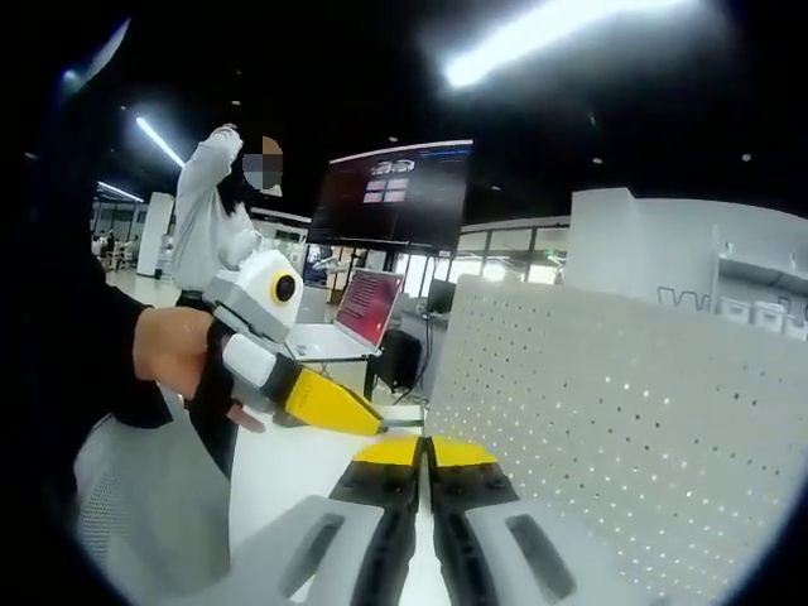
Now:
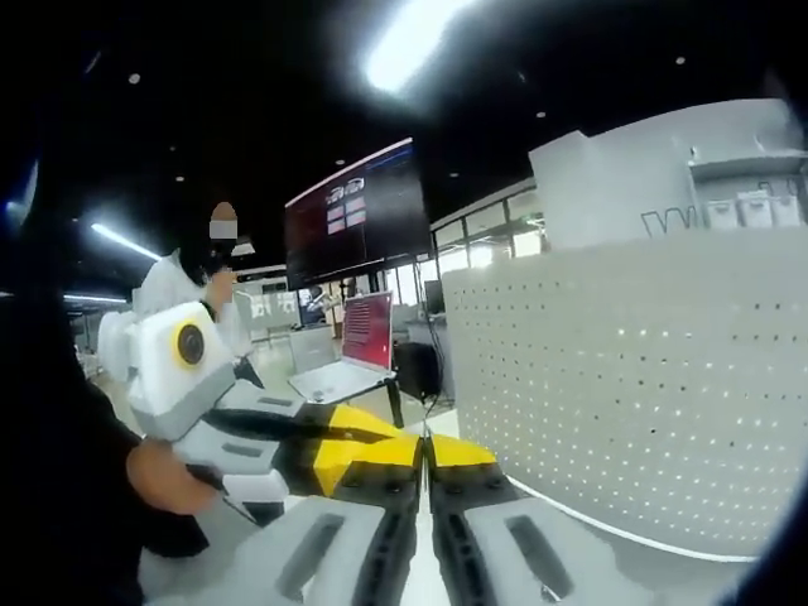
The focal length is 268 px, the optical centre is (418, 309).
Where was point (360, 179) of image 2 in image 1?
[410, 162]
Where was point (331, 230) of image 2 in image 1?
[367, 199]
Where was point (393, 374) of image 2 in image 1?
[379, 353]
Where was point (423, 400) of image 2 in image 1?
[393, 389]
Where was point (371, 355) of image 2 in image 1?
[364, 329]
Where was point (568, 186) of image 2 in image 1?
[600, 236]
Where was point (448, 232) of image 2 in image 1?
[472, 240]
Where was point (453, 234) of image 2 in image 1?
[476, 243]
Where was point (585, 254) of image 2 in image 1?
[599, 301]
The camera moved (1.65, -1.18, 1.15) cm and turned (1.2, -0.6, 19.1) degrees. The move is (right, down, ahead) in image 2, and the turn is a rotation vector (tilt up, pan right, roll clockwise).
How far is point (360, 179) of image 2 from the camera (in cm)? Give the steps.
Match in image 1: (410, 162)
Lens distortion: too large to triangulate
Estimated depth ~ 71.0 cm
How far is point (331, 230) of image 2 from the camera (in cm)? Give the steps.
Match in image 1: (367, 199)
Lens distortion: too large to triangulate
Estimated depth ~ 78.2 cm
